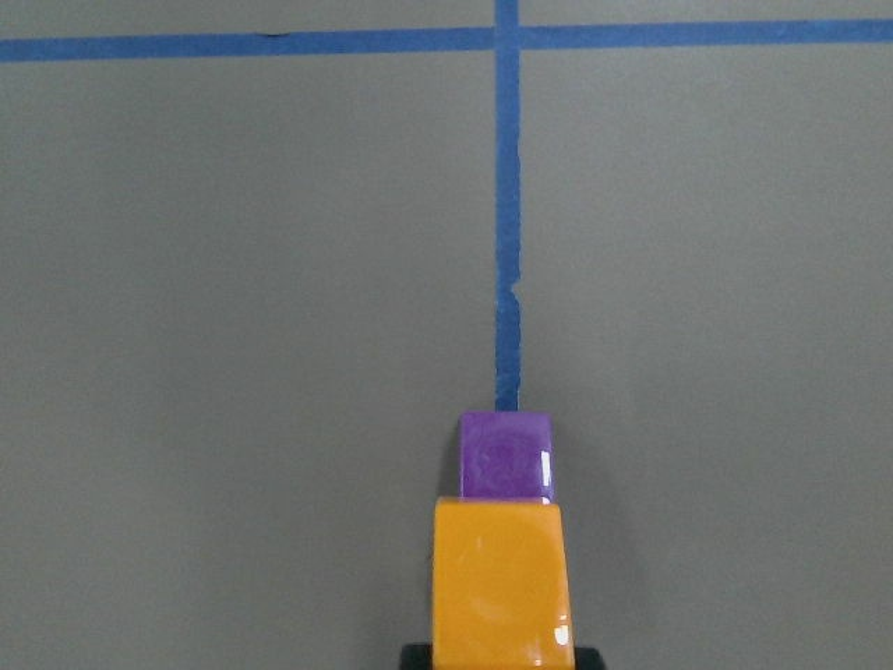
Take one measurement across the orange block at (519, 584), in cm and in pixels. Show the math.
Real size ≈ 3.7 cm
Edge pixels: (433, 584), (567, 584)
Size in the image = 567 - 433 = 134 px
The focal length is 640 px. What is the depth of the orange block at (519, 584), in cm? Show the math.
Depth = focal length * real size / size in the image = 640 * 3.7 / 134 = 17.7 cm
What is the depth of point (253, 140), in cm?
26.2
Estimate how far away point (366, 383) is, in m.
0.249
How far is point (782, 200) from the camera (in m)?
0.252
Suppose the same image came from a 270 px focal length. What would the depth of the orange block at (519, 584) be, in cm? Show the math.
Depth = focal length * real size / size in the image = 270 * 3.7 / 134 = 7.5 cm
